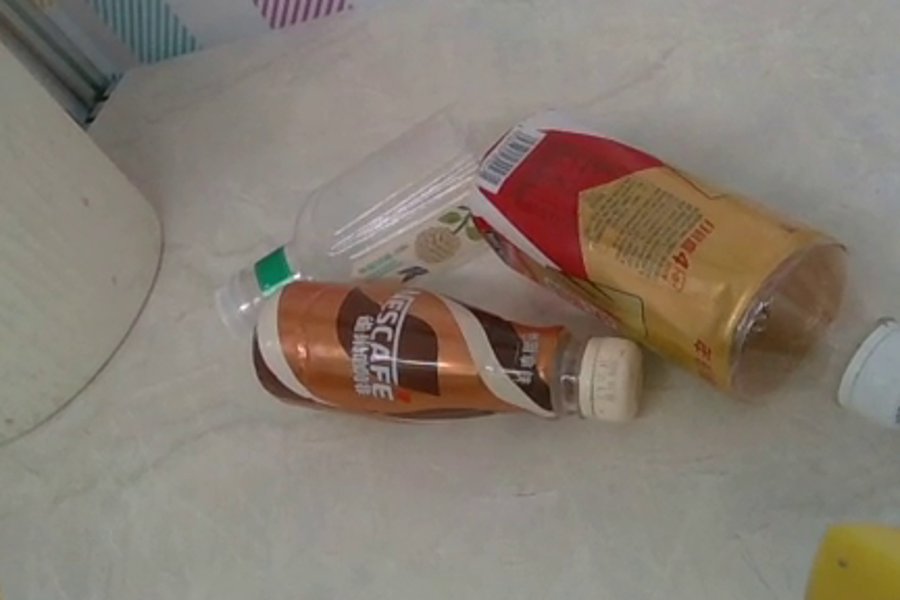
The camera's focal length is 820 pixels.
Suppose a toy car drives from the loose white cap at (x=892, y=371) straight to the photo's left side. Does it have to cross the middle of the photo? yes
First claim: the green-capped bottle at (x=355, y=223) is nearer the camera than the loose white cap at (x=892, y=371). Second claim: the loose white cap at (x=892, y=371) is nearer the camera than the green-capped bottle at (x=355, y=223). Which is false, the first claim or the second claim? the first claim
If pixel rows were numbered from the bottom of the photo upward, which of the green-capped bottle at (x=355, y=223) or the loose white cap at (x=892, y=371) would sit on a lower-numbered row? the loose white cap
For the loose white cap at (x=892, y=371) and the green-capped bottle at (x=355, y=223) to be equally far from the camera by moving only the loose white cap at (x=892, y=371), should the loose white cap at (x=892, y=371) go away from the camera or toward the camera? away from the camera
Of the two sideways gaps around the loose white cap at (x=892, y=371), is the gap to the left border the smaller one? no
If a horizontal line swept down the image from its top edge, which would it touch first, the loose white cap at (x=892, y=371) or the green-capped bottle at (x=355, y=223)? the green-capped bottle
